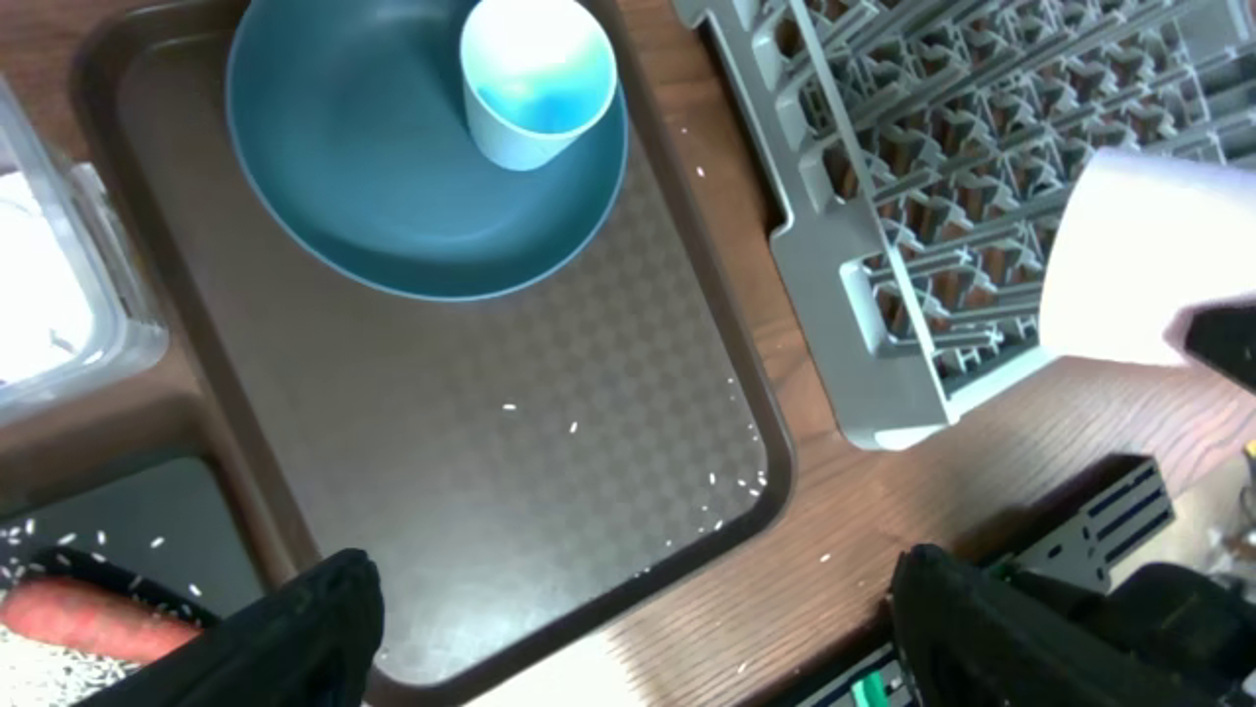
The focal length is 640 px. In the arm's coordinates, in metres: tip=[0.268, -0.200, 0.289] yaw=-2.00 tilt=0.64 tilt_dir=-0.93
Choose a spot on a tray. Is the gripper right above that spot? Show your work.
Tray: pixel (524, 440)
Spot straight below the gripper: (459, 455)
Offset right in the picture ≈ 0.038 m
Offset up in the picture ≈ 0.009 m
Picture right, in the arm's axes = (cos(yaw), sin(yaw)) = (cos(-2.00), sin(-2.00)) = (-0.416, -0.909)
Picture up, in the arm's axes = (-sin(yaw), cos(yaw)) = (0.909, -0.416)
Move = offset right × picture right + offset up × picture up = 0.038 × (-0.416, -0.909) + 0.009 × (0.909, -0.416) = (-0.008, -0.038) m
Target = tip + move = (0.268, -0.200) + (-0.008, -0.038) = (0.260, -0.238) m
Length of the move = √((-0.008)² + (-0.038)²) = 0.039 m
Lined up (within 0.02 m)? 0.039 ≥ 0.02, so no
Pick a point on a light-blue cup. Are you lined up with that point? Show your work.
Light-blue cup: pixel (534, 48)
Spot straight below the gripper: (459, 455)
Offset right in the picture ≈ 0.026 m
Offset up in the picture ≈ 0.217 m
Picture right, in the arm's axes = (cos(yaw), sin(yaw)) = (cos(-2.00), sin(-2.00)) = (-0.416, -0.909)
Picture up, in the arm's axes = (-sin(yaw), cos(yaw)) = (0.909, -0.416)
Move = offset right × picture right + offset up × picture up = 0.026 × (-0.416, -0.909) + 0.217 × (0.909, -0.416) = (0.186, -0.114) m
Target = tip + move = (0.268, -0.200) + (0.186, -0.114) = (0.454, -0.314) m
Length of the move = √(0.186² + (-0.114)²) = 0.218 m
Lined up (within 0.02 m)? 0.218 ≥ 0.02, so no
